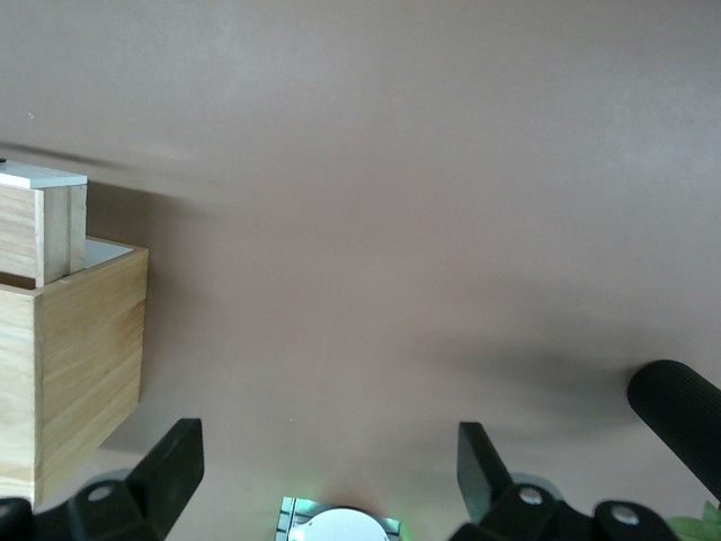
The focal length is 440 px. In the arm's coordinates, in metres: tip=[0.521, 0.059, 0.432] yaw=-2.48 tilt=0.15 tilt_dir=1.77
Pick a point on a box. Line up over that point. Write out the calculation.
Box: pixel (71, 331)
Spot straight below the gripper: (372, 238)
Gap right in the image ≈ -0.323 m
Gap up in the image ≈ -0.077 m
Image right, in the arm's axes = (cos(yaw), sin(yaw)) = (cos(-2.48), sin(-2.48)) = (-0.789, -0.614)
Image up, in the arm's axes = (-sin(yaw), cos(yaw)) = (0.614, -0.789)
Move = gap right * image right + gap up * image up = -0.323 * (-0.789, -0.614) + (-0.077) * (0.614, -0.789) = (0.208, 0.259) m
Goal = tip + move = (0.521, 0.059) + (0.208, 0.259) = (0.729, 0.318) m
Length of the move = sqrt(0.208^2 + 0.259^2) = 0.332 m
Lined up before moving (within 0.02 m)? 0.332 >= 0.02, so no
